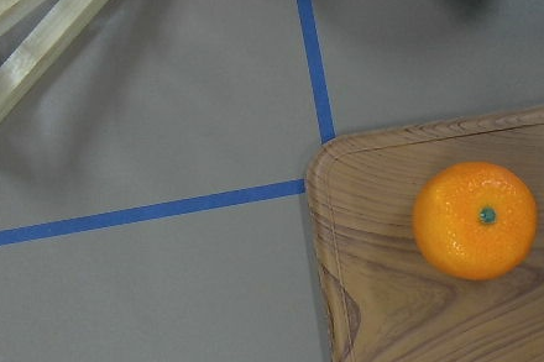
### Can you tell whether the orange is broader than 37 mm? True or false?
True.

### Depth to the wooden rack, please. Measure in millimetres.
350 mm.

